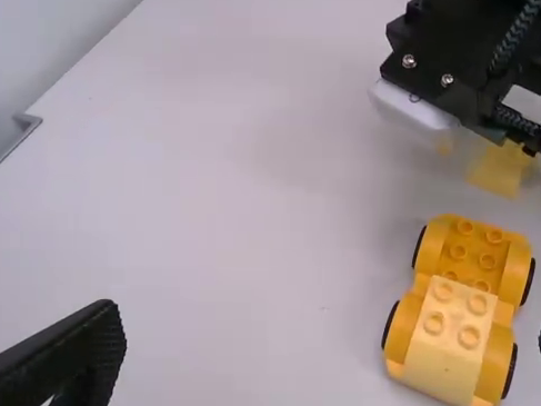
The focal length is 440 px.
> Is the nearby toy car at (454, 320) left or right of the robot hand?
right
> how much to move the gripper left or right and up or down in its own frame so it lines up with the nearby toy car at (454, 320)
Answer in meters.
right 0.056 / down 0.078
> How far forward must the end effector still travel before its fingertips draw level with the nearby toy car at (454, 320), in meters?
0.075
